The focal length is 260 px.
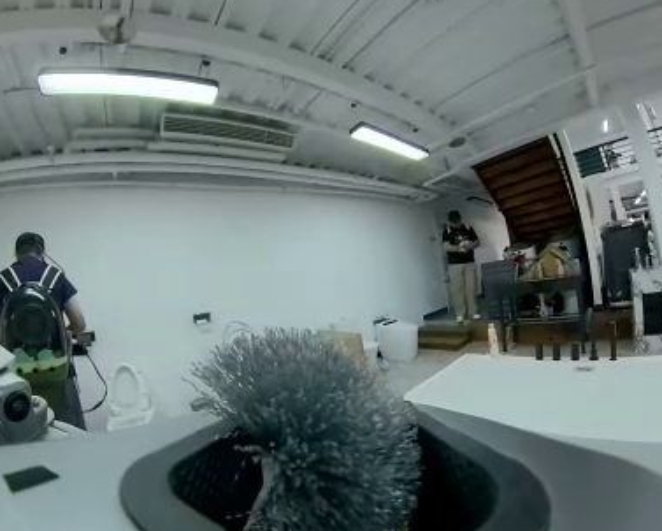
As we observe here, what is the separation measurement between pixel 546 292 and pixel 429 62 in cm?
274.5

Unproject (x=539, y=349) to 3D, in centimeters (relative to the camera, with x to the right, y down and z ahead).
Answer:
(115.3, 45.7, 119.6)

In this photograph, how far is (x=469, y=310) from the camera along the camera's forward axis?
12.296 ft

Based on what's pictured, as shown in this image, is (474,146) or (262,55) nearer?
(262,55)

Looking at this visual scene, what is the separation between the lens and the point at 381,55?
1762 millimetres

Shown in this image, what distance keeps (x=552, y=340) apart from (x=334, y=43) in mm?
3753

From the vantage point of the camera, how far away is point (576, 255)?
2974 millimetres

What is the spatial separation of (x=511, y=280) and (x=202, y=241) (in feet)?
12.32

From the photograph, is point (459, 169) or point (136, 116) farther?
point (459, 169)

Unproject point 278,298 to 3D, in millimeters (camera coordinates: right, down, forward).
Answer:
(-595, 366, 2943)

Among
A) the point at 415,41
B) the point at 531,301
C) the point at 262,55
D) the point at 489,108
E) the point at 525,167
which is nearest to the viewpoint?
the point at 262,55

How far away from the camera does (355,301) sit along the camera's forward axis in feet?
11.66

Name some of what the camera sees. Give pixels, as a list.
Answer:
- toilet brush [308, 498]

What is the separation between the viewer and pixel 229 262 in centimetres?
268.4

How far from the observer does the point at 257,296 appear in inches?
110.41

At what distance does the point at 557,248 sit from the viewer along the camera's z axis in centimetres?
271.5

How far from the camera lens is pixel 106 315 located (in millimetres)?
1949

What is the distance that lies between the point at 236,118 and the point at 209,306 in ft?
5.92
